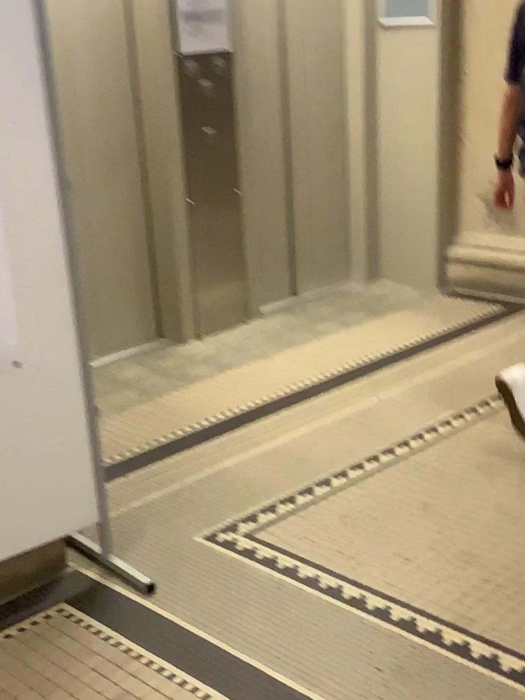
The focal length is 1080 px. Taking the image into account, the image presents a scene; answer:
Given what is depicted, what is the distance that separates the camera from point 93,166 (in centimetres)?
461

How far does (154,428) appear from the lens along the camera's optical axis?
157 inches

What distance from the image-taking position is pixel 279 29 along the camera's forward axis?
5.02m

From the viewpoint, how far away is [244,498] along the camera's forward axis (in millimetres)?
3359

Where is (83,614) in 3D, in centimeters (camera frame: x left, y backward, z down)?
(46, -275, 68)

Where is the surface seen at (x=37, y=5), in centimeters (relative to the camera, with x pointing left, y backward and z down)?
(52, -254, -80)

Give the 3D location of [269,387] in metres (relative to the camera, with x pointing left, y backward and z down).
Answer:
(-0.03, -4.34, 0.15)

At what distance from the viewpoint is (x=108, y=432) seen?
155 inches

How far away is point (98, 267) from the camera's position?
4.75 m

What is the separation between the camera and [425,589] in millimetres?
2782

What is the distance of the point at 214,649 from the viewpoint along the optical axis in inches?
101

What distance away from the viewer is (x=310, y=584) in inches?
112
